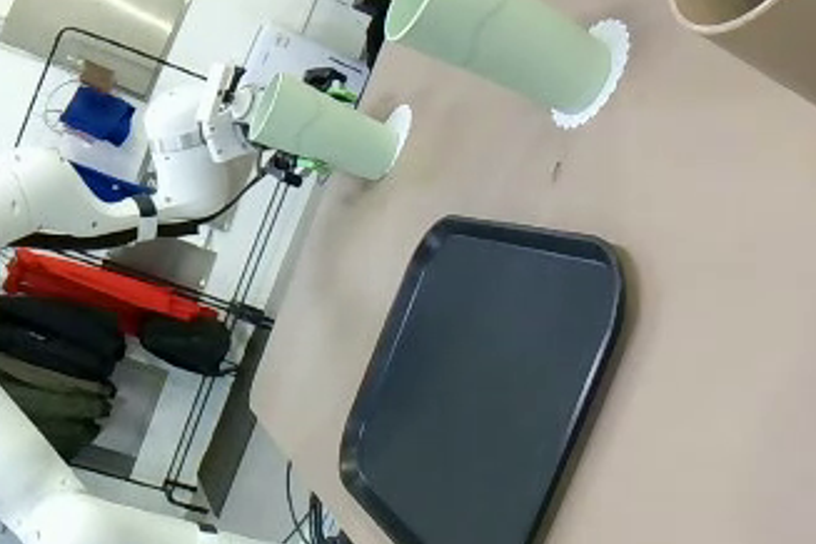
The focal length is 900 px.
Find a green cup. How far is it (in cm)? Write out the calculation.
Position in the image: (298, 121)
Endpoints: (318, 160), (335, 100)
Size in pixels = √((335 − 318)² + (160 − 100)²) = 62 px
True size ≈ 7.4 cm
Depth = focal length × true size ÷ size in pixels = 900 × 7.4 ÷ 62 = 107.4 cm
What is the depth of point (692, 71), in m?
0.540
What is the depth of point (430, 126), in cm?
94.2
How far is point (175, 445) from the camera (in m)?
4.582
